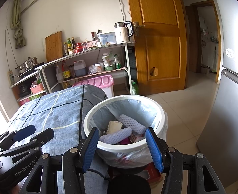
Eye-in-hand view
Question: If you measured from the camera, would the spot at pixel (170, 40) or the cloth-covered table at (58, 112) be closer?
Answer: the cloth-covered table at (58, 112)

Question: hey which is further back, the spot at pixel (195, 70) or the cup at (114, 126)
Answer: the spot at pixel (195, 70)

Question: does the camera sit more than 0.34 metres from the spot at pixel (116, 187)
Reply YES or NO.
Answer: NO

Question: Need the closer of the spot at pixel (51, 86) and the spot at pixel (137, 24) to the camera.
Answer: the spot at pixel (137, 24)

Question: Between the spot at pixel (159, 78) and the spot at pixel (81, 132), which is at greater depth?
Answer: the spot at pixel (159, 78)

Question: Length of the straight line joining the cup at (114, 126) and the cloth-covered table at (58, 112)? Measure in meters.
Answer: approx. 0.236 metres

